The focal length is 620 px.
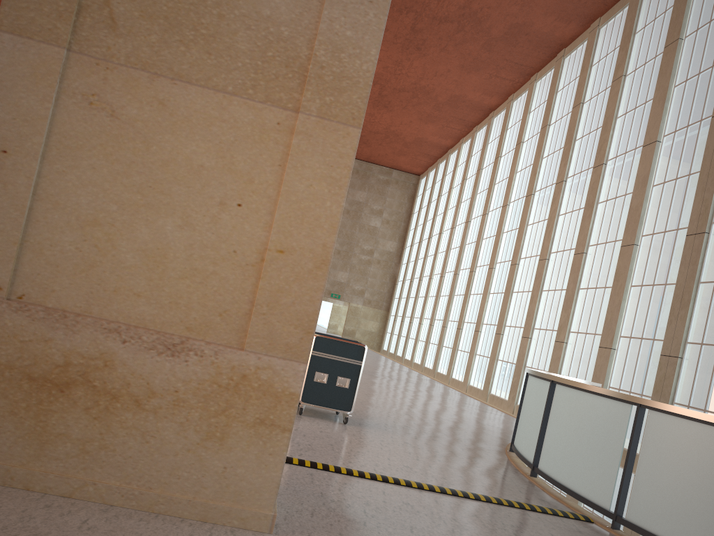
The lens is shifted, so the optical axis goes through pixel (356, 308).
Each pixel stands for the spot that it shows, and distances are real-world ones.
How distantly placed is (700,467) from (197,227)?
6161 millimetres

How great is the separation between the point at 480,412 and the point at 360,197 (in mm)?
42648

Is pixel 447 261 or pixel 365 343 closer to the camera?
pixel 447 261

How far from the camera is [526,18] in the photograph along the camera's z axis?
2847 centimetres

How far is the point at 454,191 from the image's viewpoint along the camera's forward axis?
45.9m

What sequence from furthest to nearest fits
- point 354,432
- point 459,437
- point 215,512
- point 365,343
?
point 365,343 → point 459,437 → point 354,432 → point 215,512

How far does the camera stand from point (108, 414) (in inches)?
198

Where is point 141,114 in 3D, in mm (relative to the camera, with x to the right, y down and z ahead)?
(-1779, -1601, 5086)

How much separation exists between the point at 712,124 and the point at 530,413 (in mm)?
11825

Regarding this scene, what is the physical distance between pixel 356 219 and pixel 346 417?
162ft

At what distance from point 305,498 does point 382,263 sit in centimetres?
5411

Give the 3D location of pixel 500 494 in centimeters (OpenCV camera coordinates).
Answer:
(202, 261, 866)

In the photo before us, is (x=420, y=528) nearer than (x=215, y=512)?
No

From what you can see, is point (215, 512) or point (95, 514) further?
point (215, 512)

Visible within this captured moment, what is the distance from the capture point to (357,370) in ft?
37.8

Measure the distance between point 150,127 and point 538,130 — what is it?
97.5 ft

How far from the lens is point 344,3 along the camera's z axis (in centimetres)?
528

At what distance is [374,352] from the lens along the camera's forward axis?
48.8 metres

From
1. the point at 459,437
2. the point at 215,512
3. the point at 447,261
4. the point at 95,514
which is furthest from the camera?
the point at 447,261

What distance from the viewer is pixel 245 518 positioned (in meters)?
5.16

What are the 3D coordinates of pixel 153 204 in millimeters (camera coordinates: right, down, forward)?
(-1681, -857, 5103)

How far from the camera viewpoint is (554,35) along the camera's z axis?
96.3 feet

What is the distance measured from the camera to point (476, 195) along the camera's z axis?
131ft
